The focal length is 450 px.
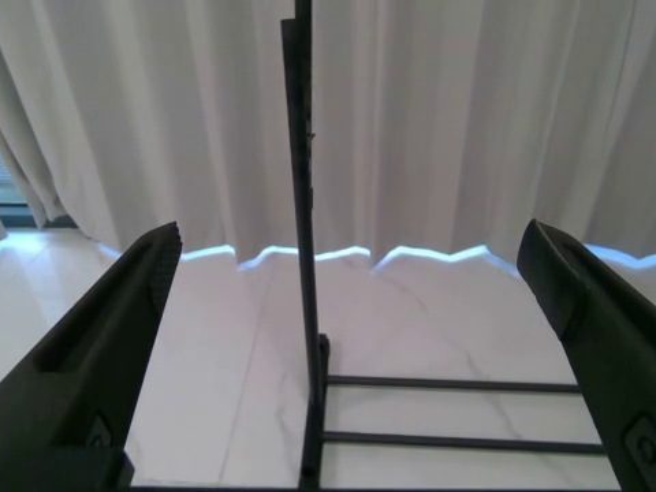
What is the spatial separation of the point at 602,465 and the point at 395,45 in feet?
3.254

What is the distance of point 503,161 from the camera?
4.095ft

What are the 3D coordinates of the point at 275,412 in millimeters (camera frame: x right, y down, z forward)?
(-112, 355, 937)

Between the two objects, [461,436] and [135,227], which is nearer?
[461,436]

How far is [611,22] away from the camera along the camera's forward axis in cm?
103.4

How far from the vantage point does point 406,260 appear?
1.402 metres

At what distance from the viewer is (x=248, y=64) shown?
44.90 inches

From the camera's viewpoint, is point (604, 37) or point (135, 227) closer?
point (604, 37)

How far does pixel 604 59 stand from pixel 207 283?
1.190m

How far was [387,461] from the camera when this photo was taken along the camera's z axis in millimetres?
843

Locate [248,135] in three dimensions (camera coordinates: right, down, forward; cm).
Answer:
(-22.3, -30.7, 123.5)

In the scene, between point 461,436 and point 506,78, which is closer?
point 461,436

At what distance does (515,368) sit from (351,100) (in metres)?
0.780

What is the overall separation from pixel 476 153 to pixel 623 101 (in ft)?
1.174

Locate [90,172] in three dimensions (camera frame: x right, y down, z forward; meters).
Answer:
(-0.710, -0.219, 1.302)

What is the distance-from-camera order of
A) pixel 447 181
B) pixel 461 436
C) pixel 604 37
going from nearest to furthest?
pixel 461 436
pixel 604 37
pixel 447 181

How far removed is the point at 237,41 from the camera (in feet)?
3.625

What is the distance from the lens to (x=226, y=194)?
1.284 metres

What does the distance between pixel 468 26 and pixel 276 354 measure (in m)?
0.911

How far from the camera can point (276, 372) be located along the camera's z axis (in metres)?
1.032

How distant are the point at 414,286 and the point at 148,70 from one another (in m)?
0.935

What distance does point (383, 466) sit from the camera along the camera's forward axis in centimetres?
83.3

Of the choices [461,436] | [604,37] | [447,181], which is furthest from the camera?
[447,181]
